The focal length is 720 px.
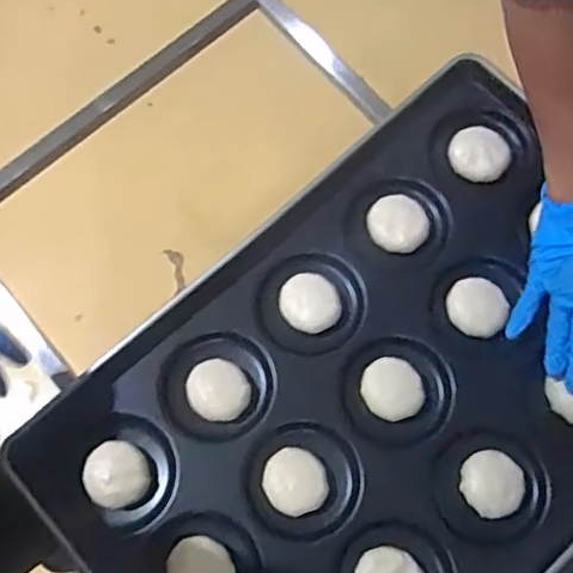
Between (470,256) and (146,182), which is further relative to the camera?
(146,182)

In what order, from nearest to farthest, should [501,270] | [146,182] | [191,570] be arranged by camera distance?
[191,570]
[501,270]
[146,182]

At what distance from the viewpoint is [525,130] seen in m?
0.707

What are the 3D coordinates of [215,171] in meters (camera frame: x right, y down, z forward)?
(-0.136, -0.221, 1.394)

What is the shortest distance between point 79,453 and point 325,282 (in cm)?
27.2

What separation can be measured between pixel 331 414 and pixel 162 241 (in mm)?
850

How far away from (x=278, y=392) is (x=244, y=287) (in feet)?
0.358

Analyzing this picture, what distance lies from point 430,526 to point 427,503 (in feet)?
0.066

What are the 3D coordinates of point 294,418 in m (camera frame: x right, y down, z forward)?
(0.008, 0.120, 0.650)

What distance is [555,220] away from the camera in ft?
1.915

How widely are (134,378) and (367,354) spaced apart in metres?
0.218

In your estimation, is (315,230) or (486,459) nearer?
(486,459)

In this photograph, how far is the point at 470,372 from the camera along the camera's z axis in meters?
0.649

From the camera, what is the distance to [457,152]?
0.704 m

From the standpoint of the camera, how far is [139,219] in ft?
4.645

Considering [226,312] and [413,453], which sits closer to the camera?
[413,453]

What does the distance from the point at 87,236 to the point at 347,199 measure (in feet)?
2.707

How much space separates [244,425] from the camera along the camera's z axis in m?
0.654

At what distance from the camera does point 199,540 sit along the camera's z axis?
0.615 m

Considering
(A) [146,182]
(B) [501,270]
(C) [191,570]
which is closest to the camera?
(C) [191,570]

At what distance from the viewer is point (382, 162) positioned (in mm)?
709

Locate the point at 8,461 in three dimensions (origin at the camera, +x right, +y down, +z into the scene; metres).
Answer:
(-0.240, 0.151, 0.626)

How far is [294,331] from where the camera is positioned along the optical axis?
0.678m
